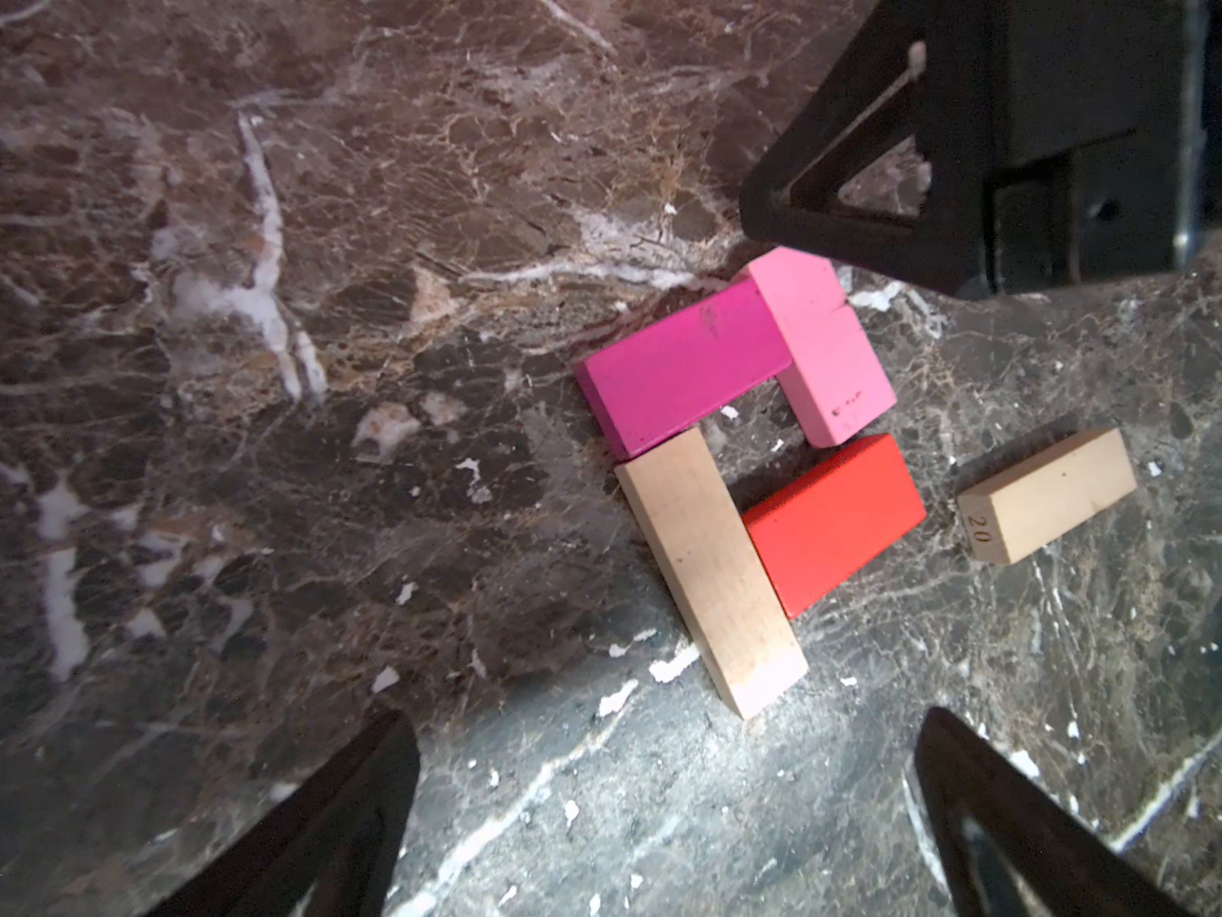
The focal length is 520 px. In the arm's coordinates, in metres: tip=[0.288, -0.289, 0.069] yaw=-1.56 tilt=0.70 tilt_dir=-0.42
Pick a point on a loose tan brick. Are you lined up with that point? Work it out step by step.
Loose tan brick: pixel (1048, 498)
Spot straight below the gripper: (598, 663)
Gap right in the image ≈ 0.162 m
Gap up in the image ≈ 0.045 m
Image right, in the arm's axes = (cos(yaw), sin(yaw)) = (cos(-1.56), sin(-1.56)) = (0.011, -1.000)
Image up, in the arm's axes = (-sin(yaw), cos(yaw)) = (1.000, 0.011)
Move = gap right × image right + gap up × image up = 0.162 × (0.011, -1.000) + 0.045 × (1.000, 0.011) = (0.047, -0.162) m
New position = tip + move = (0.288, -0.289) + (0.047, -0.162) = (0.335, -0.451) m
Distance to move = √(0.047² + (-0.162)²) = 0.169 m
Lined up (within 0.02 m)? 0.169 ≥ 0.02, so no
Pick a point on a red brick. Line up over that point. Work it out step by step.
Red brick: pixel (834, 523)
Spot straight below the gripper: (598, 663)
Gap right in the image ≈ 0.070 m
Gap up in the image ≈ 0.037 m
Image right, in the arm's axes = (cos(yaw), sin(yaw)) = (cos(-1.56), sin(-1.56)) = (0.011, -1.000)
Image up, in the arm's axes = (-sin(yaw), cos(yaw)) = (1.000, 0.011)
Move = gap right × image right + gap up × image up = 0.070 × (0.011, -1.000) + 0.037 × (1.000, 0.011) = (0.038, -0.070) m
New position = tip + move = (0.288, -0.289) + (0.038, -0.070) = (0.326, -0.359) m
Distance to move = √(0.038² + (-0.070)²) = 0.080 m
Lined up to begin with (within 0.02 m)? 0.080 ≥ 0.02, so no
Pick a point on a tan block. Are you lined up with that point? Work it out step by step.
Tan block: pixel (708, 571)
Spot straight below the gripper: (598, 663)
Gap right in the image ≈ 0.028 m
Gap up in the image ≈ 0.025 m
Image right, in the arm's axes = (cos(yaw), sin(yaw)) = (cos(-1.56), sin(-1.56)) = (0.011, -1.000)
Image up, in the arm's axes = (-sin(yaw), cos(yaw)) = (1.000, 0.011)
Move = gap right × image right + gap up × image up = 0.028 × (0.011, -1.000) + 0.025 × (1.000, 0.011) = (0.025, -0.028) m
New position = tip + move = (0.288, -0.289) + (0.025, -0.028) = (0.313, -0.317) m
Distance to move = √(0.025² + (-0.028)²) = 0.038 m
Lined up (within 0.02 m)? 0.038 ≥ 0.02, so no
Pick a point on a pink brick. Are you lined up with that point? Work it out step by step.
Pink brick: pixel (819, 342)
Spot straight below the gripper: (598, 663)
Gap right in the image ≈ 0.066 m
Gap up in the image ≈ 0.090 m
Image right, in the arm's axes = (cos(yaw), sin(yaw)) = (cos(-1.56), sin(-1.56)) = (0.011, -1.000)
Image up, in the arm's axes = (-sin(yaw), cos(yaw)) = (1.000, 0.011)
Move = gap right × image right + gap up × image up = 0.066 × (0.011, -1.000) + 0.090 × (1.000, 0.011) = (0.091, -0.065) m
New position = tip + move = (0.288, -0.289) + (0.091, -0.065) = (0.379, -0.354) m
Distance to move = √(0.091² + (-0.065)²) = 0.112 m
Lined up (within 0.02 m)? 0.112 ≥ 0.02, so no
